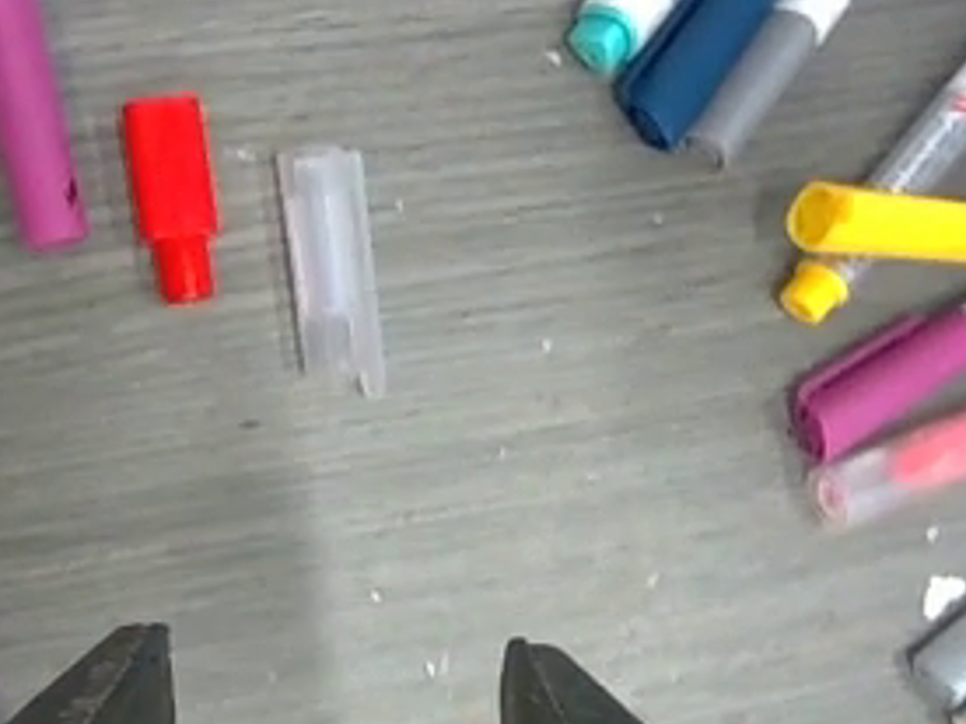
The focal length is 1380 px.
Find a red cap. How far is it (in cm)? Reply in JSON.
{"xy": [166, 155], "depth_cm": 22.7}
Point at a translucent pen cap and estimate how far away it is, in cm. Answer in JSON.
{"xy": [323, 180], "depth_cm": 23.7}
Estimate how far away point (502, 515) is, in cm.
25.4
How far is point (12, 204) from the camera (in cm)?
23.2
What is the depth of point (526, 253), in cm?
25.3
